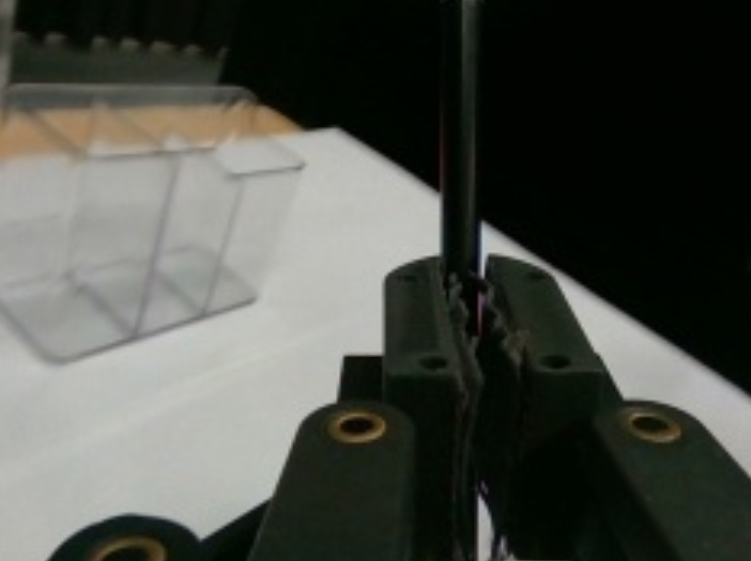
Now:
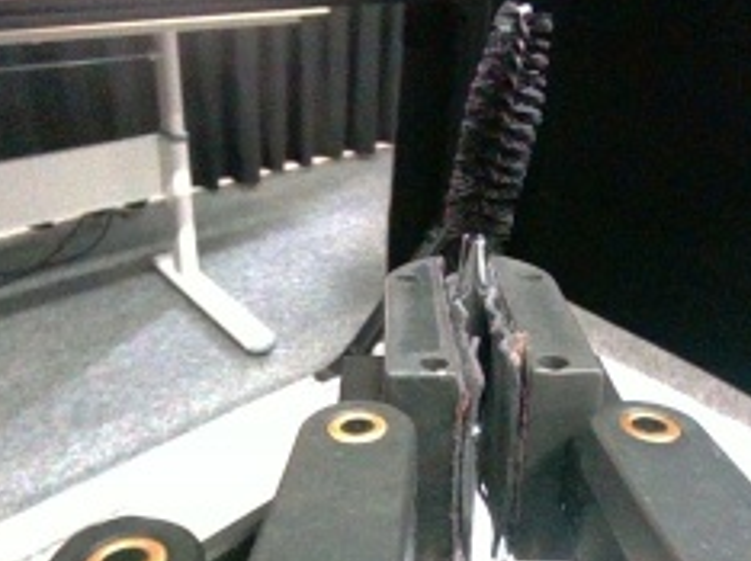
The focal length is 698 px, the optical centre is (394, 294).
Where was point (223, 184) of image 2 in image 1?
[51, 39]
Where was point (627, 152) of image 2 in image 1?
[439, 72]
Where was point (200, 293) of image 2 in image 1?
hidden
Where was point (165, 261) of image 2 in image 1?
out of view
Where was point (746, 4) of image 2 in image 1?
out of view
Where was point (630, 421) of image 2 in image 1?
on the gripper
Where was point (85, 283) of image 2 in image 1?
out of view
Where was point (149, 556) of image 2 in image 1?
on the gripper
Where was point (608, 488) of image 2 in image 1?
on the gripper
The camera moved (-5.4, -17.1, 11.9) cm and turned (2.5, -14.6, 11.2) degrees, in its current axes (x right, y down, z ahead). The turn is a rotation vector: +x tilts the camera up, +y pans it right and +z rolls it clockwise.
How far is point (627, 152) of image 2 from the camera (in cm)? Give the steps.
In image 1: (439, 72)
Lens distortion: small
Without the rotation = (439, 72) rotated by (-2.5, 14.6, -11.2) degrees = (578, 74)
Parallax in y = 74 − 152 = -78 px
Pixels from centre = 74 − 294 = -220 px
Depth = (focal length × move down − pixels from centre × move ahead) ÷ parallax = (698 × (-17.1) − (-220) × 11.9) ÷ (-78) = (-11935.8 − (-2618)) ÷ (-78) = -9317.8 ÷ (-78) = 119.5 cm
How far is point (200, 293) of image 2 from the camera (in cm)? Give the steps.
In image 1: hidden, so can't triangulate
Depth ≈ 167.4 cm
